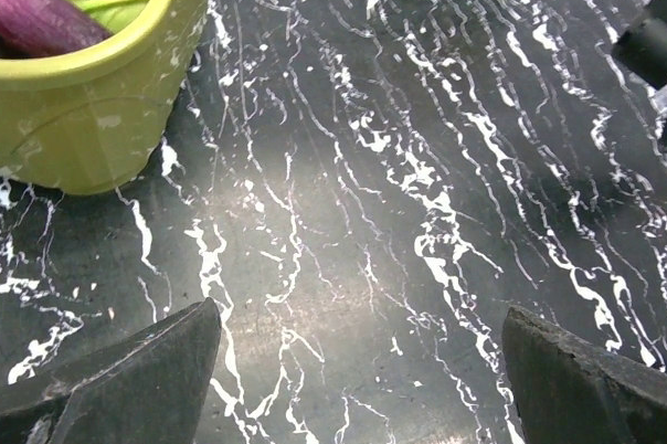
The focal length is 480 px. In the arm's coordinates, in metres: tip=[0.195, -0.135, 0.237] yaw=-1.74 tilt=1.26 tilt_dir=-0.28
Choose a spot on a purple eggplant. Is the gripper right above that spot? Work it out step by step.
Purple eggplant: pixel (46, 28)
Spot straight below the gripper: (264, 385)
Gap right in the image ~ -0.156 m
Gap up in the image ~ 0.187 m
Image right, in the arm's axes = (cos(yaw), sin(yaw)) = (cos(-1.74), sin(-1.74)) = (-0.168, -0.986)
Image up, in the arm's axes = (-sin(yaw), cos(yaw)) = (0.986, -0.168)
Move = gap right * image right + gap up * image up = -0.156 * (-0.168, -0.986) + 0.187 * (0.986, -0.168) = (0.211, 0.122) m
Target = tip + move = (0.195, -0.135) + (0.211, 0.122) = (0.406, -0.013) m
Distance to move = sqrt(0.211**2 + 0.122**2) = 0.244 m
Lined up (within 0.02 m)? 0.244 >= 0.02, so no
